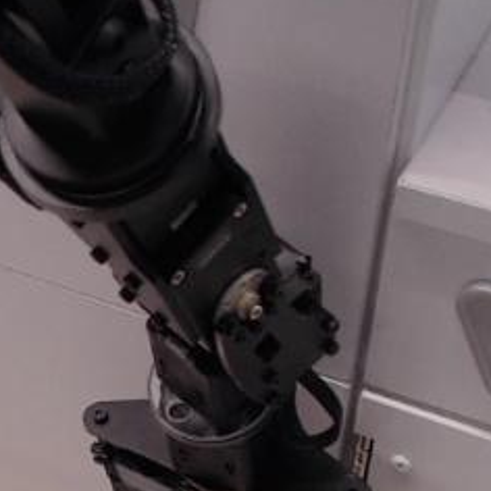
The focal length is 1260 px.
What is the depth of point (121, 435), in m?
0.44
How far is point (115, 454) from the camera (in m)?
0.45
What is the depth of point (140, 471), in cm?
44.9
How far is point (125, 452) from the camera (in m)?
0.45
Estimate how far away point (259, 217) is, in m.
0.31
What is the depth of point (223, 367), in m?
0.35
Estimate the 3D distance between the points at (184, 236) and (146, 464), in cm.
16.2
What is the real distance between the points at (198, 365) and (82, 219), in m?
0.10
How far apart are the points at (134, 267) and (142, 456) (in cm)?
16.5
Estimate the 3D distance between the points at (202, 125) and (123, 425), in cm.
19.3
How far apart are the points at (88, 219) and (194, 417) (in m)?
0.13
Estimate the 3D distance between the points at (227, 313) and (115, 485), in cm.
14.4
